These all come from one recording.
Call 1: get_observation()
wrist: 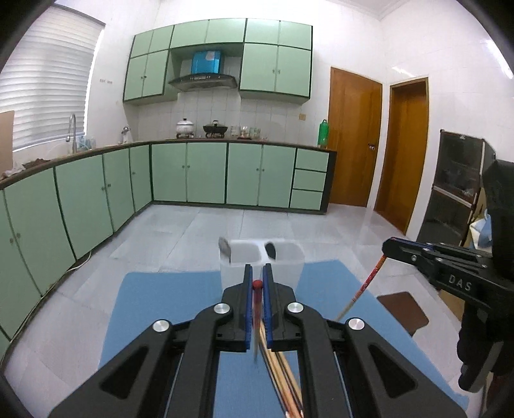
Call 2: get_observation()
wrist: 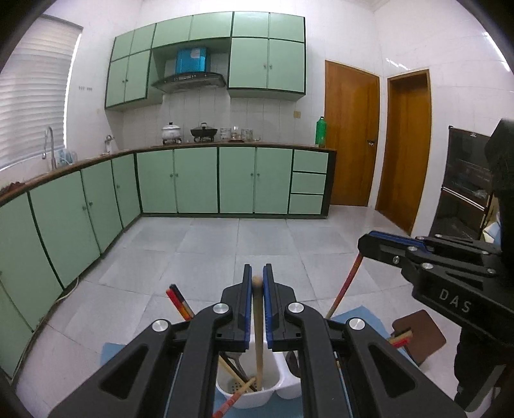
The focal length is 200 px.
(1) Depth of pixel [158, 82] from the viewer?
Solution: 1.524 m.
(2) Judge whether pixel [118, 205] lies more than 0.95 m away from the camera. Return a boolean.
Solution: True
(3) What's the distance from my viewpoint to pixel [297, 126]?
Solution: 2.206 m.
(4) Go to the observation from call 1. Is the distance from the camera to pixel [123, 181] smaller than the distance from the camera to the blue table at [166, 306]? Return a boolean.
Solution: False
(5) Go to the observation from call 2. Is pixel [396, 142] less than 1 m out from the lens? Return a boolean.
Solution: False
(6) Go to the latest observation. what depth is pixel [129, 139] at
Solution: 2.115 m.
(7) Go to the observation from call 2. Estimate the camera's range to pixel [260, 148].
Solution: 1.802 m.
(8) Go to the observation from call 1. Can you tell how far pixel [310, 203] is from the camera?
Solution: 2.227 m.
